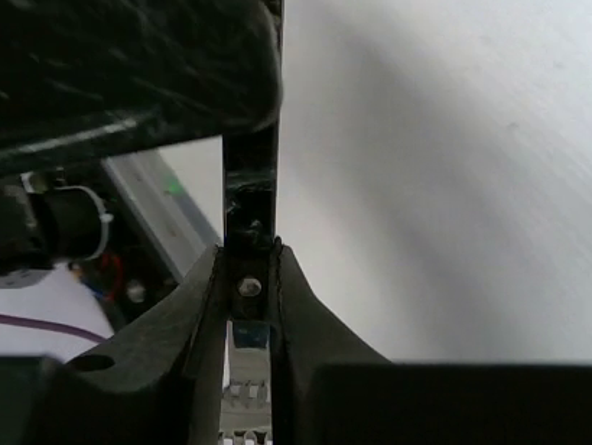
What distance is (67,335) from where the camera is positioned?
0.559 metres

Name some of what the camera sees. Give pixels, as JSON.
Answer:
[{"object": "fork", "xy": [247, 413]}]

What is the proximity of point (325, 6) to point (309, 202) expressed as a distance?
4.98 inches

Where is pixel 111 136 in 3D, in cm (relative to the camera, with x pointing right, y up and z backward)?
(-1.9, 0.9, -5.7)

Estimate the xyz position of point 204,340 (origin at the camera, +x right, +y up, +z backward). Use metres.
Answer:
(-0.014, -0.018, -0.087)

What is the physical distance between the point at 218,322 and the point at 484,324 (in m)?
0.261

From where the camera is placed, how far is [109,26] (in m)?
0.052

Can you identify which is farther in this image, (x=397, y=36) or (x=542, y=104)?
(x=397, y=36)

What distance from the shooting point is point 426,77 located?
321 mm

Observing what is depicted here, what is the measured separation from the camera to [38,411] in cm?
3.3

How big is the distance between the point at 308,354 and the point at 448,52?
0.889 ft

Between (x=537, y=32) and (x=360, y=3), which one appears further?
(x=360, y=3)

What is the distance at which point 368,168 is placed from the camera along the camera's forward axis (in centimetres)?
35.0

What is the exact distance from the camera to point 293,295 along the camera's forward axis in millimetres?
107

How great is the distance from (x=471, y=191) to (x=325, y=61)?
0.123 meters

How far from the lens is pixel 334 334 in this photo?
0.290 ft

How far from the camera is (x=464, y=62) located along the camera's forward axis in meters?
0.308
